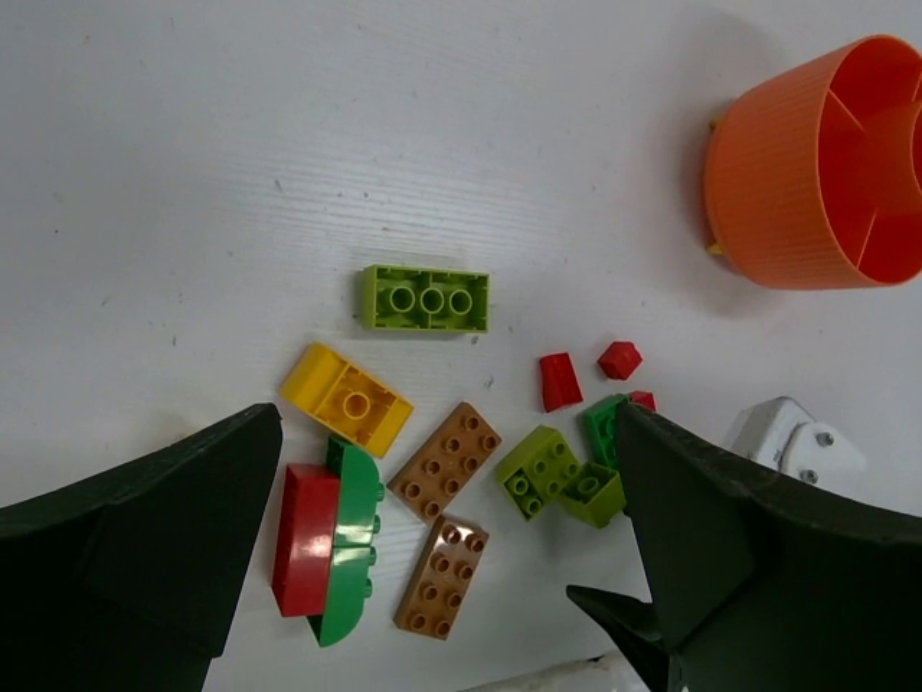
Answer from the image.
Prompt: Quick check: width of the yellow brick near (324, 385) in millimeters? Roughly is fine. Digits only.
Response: 31

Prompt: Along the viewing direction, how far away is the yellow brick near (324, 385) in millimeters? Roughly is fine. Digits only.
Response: 268

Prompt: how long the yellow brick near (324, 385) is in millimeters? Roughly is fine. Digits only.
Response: 60

